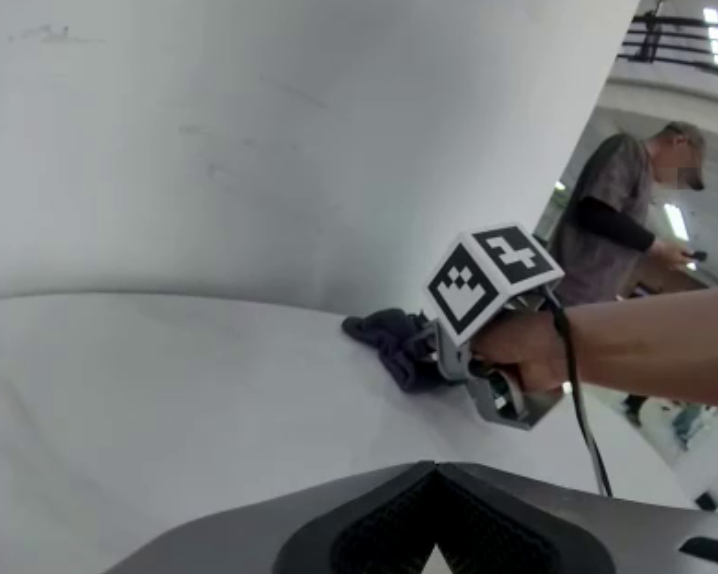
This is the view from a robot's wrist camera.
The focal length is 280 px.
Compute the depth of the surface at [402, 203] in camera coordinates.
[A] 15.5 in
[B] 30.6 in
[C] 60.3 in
A
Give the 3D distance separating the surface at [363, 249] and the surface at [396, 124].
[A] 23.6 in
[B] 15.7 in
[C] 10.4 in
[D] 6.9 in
D
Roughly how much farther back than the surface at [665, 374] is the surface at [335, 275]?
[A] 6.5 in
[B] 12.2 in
B
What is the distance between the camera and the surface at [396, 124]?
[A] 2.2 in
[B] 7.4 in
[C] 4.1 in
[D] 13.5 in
D
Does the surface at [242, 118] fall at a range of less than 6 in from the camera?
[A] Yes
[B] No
B
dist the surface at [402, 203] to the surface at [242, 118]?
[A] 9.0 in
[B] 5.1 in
A
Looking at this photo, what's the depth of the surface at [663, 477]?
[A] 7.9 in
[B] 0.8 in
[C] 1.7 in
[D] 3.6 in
A
